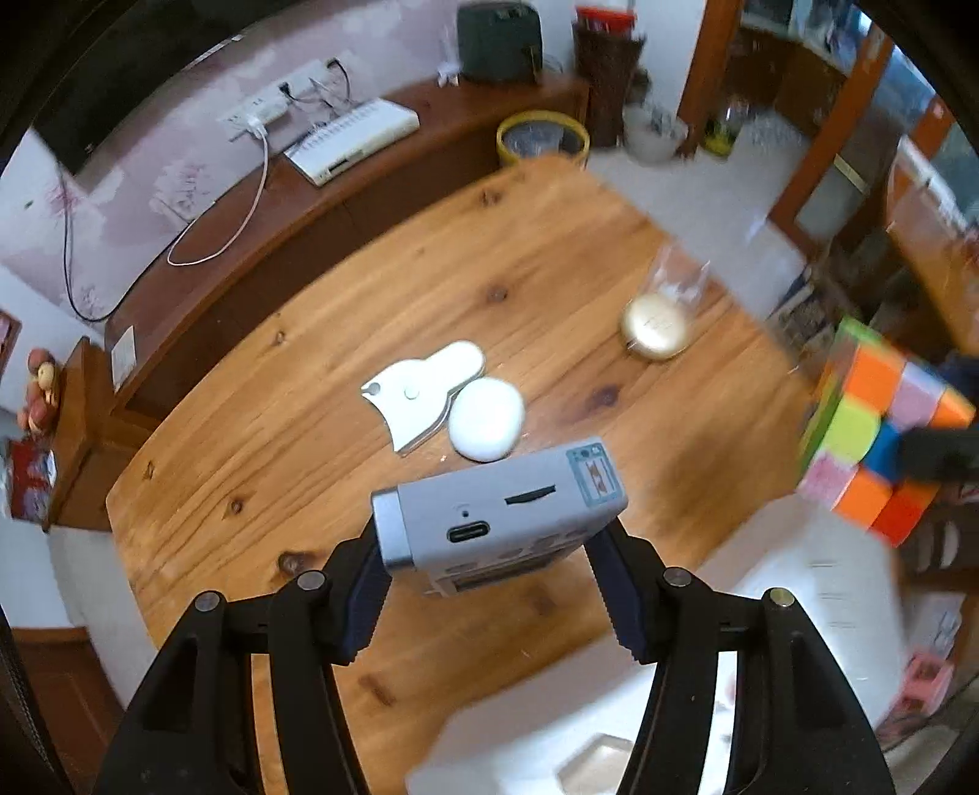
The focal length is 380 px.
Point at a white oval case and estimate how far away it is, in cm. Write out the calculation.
Position in the image: (487, 417)
Opposite edges: (450, 410), (521, 430)
Span in pixels = sqrt((521 - 450)^2 + (430 - 410)^2) = 74 px
True span ≈ 4.6 cm
Depth = focal length * true span / span in pixels = 380 * 4.6 / 74 = 23.6 cm
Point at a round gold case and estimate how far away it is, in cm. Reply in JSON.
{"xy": [655, 328], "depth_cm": 24.7}
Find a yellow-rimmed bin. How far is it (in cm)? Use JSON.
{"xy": [542, 138], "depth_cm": 84.9}
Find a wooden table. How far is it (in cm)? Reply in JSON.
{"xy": [368, 306], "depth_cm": 28.4}
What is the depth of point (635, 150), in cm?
112.0
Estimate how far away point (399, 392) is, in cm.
24.1
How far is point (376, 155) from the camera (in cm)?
74.7
